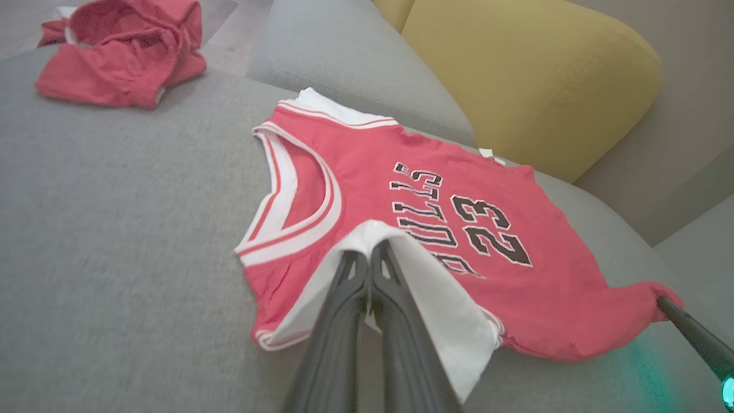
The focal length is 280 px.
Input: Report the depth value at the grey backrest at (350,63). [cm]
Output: It's roughly 62.1 cm from the lens.
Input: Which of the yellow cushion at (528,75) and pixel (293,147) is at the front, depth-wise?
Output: Pixel (293,147) is closest.
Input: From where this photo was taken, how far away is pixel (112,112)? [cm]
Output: Roughly 23.2 cm from the viewpoint.
